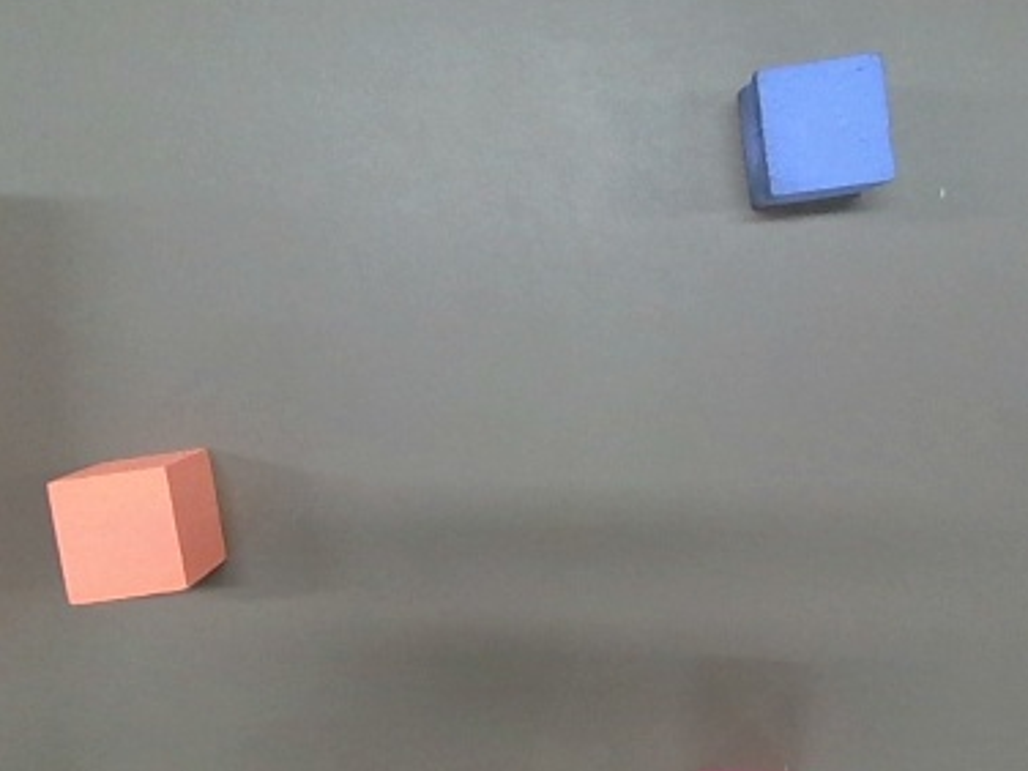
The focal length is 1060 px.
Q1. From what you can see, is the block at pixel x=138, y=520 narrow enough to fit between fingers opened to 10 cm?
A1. yes

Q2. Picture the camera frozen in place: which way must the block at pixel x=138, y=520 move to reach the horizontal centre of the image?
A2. right

